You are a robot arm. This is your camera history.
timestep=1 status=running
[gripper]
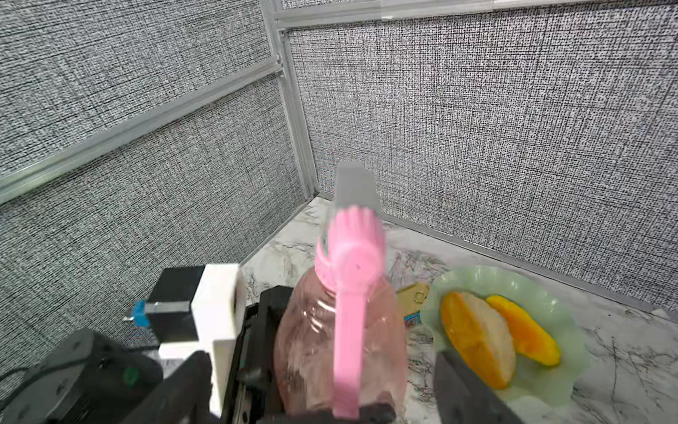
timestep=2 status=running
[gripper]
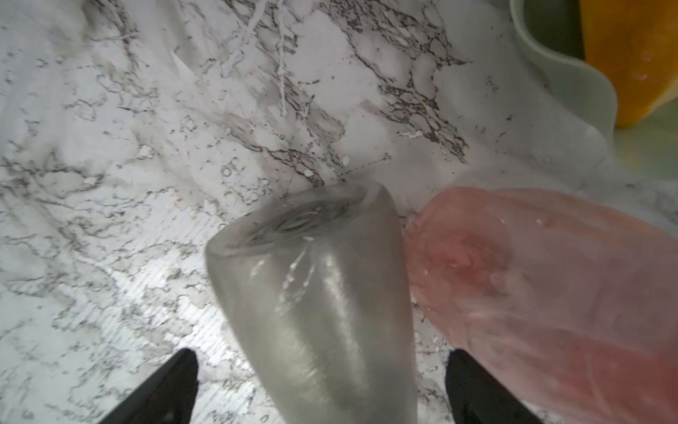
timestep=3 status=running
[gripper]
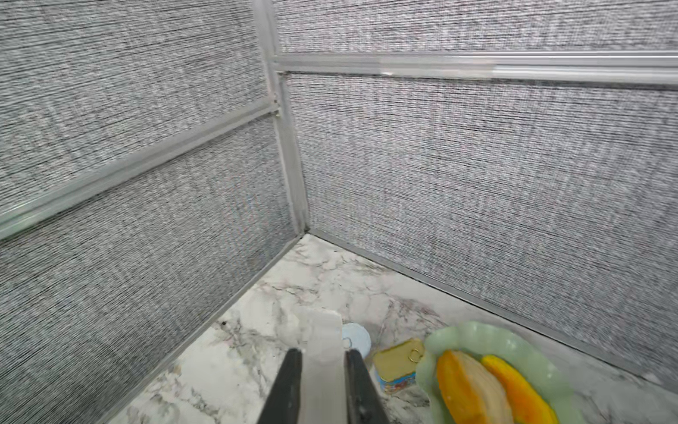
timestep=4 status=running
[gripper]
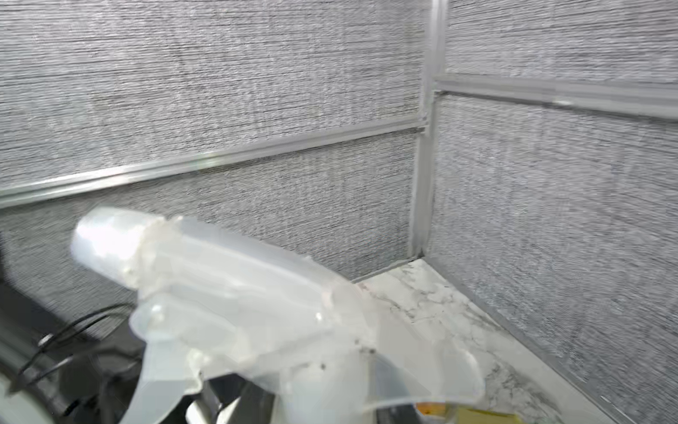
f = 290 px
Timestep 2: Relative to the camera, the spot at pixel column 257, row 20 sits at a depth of 16.2 centimetres.
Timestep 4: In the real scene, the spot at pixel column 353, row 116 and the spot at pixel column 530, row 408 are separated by 62.7 centimetres, point to point.
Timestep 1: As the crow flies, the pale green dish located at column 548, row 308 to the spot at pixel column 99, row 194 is 82.1 centimetres.
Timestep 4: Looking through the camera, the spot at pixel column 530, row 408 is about 51.7 centimetres away.
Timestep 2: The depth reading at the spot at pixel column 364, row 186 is 17.4 centimetres.
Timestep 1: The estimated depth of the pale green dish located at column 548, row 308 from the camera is 51.3 centimetres.
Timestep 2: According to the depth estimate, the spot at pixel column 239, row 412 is 17.3 centimetres from the camera.
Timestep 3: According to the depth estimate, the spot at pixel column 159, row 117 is 53.6 centimetres from the camera.
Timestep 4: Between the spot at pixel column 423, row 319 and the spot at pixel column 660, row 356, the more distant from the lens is the spot at pixel column 423, row 319.
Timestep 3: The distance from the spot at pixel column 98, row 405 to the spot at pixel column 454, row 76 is 89.5 centimetres.
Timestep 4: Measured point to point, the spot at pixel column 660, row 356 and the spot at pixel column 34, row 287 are 109.3 centimetres apart.
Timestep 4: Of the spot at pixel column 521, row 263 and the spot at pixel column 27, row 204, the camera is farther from the spot at pixel column 521, row 263.
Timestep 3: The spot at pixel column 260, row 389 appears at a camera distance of 55.8 centimetres.
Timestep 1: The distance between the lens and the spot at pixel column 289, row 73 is 75.7 centimetres.
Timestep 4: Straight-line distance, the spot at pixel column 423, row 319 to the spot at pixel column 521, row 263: 23.8 centimetres.
